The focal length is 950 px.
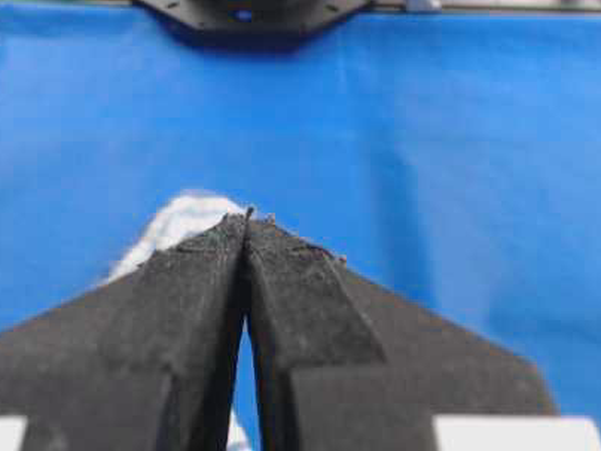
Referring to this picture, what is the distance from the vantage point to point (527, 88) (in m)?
0.74

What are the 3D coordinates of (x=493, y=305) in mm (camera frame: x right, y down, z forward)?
(27, 11, 137)

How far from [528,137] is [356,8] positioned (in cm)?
20.4

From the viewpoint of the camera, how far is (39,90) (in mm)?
697

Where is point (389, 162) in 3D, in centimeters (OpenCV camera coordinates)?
(6.1, -4.3, 65.5)

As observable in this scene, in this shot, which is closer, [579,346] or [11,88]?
[579,346]

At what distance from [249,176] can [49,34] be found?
0.24m

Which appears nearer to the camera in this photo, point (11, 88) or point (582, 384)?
point (582, 384)

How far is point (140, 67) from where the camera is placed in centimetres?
73.0

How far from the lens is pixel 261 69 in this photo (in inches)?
29.07

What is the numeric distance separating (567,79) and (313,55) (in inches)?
7.87

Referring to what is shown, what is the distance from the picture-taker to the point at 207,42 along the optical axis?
0.76m

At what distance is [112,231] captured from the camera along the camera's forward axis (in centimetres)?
57.6

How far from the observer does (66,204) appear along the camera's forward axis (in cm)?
59.3

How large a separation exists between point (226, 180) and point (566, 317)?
525mm

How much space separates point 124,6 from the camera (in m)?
0.79

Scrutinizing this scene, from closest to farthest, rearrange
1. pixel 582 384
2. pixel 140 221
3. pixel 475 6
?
1. pixel 582 384
2. pixel 140 221
3. pixel 475 6
